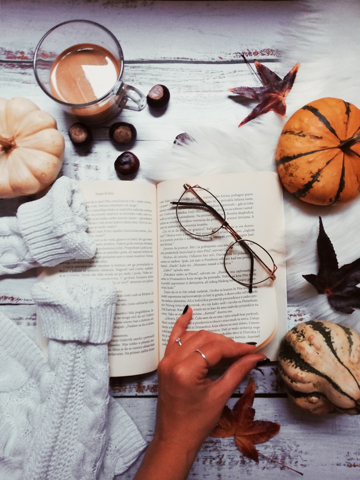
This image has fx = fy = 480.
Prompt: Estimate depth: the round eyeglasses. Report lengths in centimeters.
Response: 49.2

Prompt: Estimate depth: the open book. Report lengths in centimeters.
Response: 49.2

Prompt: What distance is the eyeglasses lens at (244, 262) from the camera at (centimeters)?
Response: 48.9

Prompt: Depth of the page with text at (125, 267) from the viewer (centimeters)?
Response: 48.7

